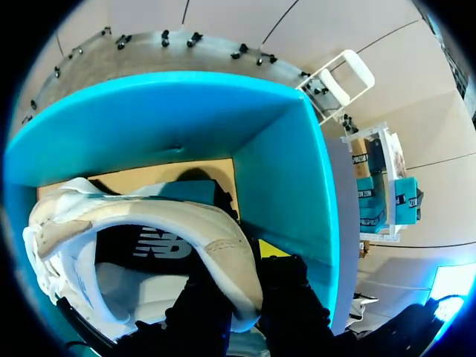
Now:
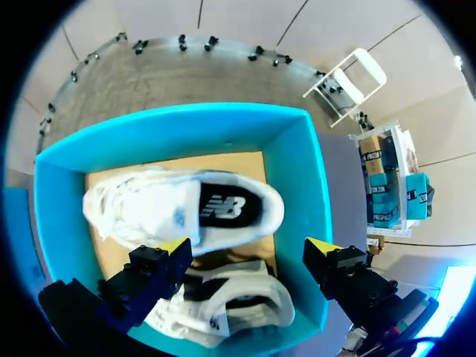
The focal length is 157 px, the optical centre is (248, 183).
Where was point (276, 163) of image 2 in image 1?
[252, 178]
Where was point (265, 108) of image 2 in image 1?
[228, 81]
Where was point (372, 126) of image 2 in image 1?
[357, 129]
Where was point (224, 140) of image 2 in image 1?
[172, 143]
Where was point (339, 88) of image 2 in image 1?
[324, 90]
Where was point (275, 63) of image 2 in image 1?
[259, 62]
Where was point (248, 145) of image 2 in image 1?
[215, 149]
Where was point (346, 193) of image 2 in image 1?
[339, 207]
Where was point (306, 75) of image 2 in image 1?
[291, 75]
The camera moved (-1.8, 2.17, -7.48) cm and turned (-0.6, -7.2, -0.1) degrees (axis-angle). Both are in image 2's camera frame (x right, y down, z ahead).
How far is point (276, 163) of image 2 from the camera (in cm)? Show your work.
Same point in image 1: (252, 178)
Lens distortion: small
With the camera's turn undone = (252, 178) rotated by (0.6, 7.2, 0.1) degrees = (272, 176)
Parallax in y = 176 - 163 = 13 px
Pixels from centre = 176 - 183 = -7 px
Depth = (focal length * move down - pixels from centre * move ahead) / parallax = (157 * 2.17 - (-7) * (-7.48)) / 13 = (340.69 - 52.36) / 13 = 288.33 / 13 = 22.2 cm
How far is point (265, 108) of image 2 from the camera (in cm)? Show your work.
Same point in image 1: (228, 81)
Lens distortion: too large to triangulate
Depth ~ 13.8 cm
